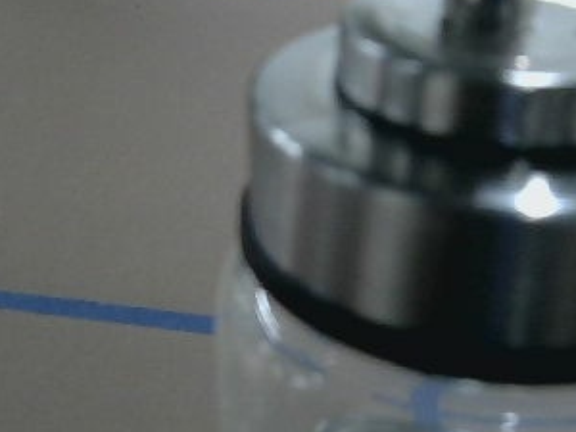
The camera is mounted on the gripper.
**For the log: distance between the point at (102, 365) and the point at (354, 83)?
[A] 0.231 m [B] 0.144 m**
[A]

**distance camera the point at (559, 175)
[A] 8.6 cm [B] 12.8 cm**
[A]

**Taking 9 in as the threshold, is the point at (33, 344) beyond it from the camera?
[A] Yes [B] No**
[A]

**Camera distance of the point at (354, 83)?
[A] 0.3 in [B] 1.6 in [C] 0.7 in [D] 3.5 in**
[D]

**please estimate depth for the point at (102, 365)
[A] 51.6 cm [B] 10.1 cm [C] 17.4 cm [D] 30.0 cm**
[D]

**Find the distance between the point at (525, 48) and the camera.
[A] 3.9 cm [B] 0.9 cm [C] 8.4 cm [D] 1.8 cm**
[C]

